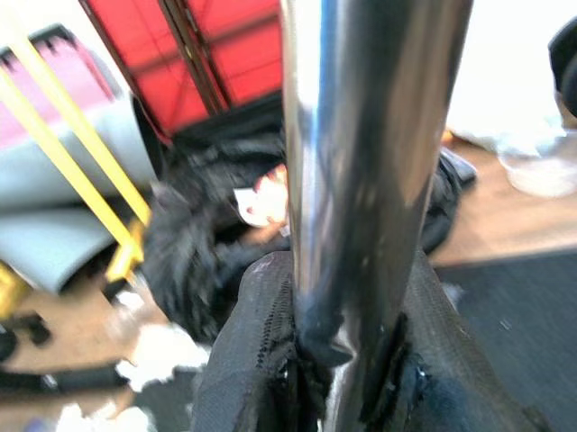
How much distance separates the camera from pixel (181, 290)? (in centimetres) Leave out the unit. 58.5
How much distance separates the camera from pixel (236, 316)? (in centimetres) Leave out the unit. 7.0
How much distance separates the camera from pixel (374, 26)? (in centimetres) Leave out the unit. 4.4
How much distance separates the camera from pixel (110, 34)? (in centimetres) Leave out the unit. 106.9
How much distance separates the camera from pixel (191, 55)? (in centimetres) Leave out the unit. 106.8
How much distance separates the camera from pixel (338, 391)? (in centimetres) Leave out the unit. 6.3
